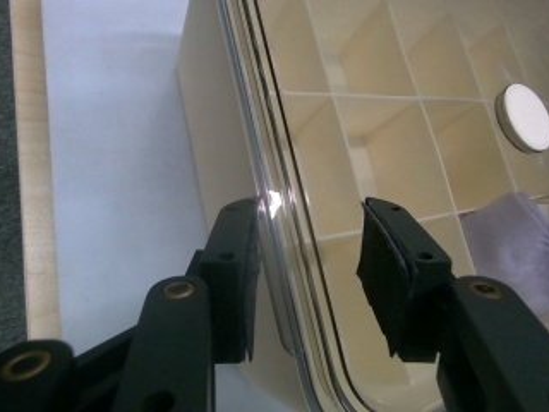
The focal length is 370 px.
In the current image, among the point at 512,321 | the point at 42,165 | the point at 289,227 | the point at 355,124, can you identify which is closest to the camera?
the point at 512,321

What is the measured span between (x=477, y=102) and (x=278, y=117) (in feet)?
0.588

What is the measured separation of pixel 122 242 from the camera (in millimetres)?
165

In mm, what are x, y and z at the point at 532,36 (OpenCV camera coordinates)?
(191, -125, 273)

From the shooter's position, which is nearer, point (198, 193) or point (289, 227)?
point (289, 227)

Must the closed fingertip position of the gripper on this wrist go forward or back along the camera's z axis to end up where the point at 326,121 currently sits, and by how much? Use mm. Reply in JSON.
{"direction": "forward", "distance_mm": 62}

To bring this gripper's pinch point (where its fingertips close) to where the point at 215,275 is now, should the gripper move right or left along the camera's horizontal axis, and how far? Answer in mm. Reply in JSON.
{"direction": "left", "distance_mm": 21}

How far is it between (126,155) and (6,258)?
2.160ft

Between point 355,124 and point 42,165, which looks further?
point 355,124

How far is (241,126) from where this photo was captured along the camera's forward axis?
95 mm

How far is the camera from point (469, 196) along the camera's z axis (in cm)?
24.0

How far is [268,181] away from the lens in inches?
3.54

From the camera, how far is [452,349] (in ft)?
0.230

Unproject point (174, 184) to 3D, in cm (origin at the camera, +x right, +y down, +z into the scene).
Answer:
(-4.9, -1.0, 18.1)

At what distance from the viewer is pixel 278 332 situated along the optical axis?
0.092m

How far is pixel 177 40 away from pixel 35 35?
6.8 cm

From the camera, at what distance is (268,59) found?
0.320 ft

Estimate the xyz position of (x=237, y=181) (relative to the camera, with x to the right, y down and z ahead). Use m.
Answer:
(-0.011, -0.008, 0.113)

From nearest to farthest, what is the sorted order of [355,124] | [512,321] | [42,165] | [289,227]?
[512,321], [289,227], [42,165], [355,124]

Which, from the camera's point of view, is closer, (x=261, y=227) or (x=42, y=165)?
(x=261, y=227)

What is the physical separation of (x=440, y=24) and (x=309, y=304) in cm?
23.5

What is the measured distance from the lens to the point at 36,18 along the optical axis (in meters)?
0.177

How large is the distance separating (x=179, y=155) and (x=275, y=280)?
11.6cm

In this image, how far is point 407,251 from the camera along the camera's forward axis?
0.078 metres

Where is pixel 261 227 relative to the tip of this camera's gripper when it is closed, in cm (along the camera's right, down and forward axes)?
(-1.3, -0.2, -2.3)

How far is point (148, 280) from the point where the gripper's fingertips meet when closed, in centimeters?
8.8

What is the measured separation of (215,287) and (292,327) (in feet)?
0.074
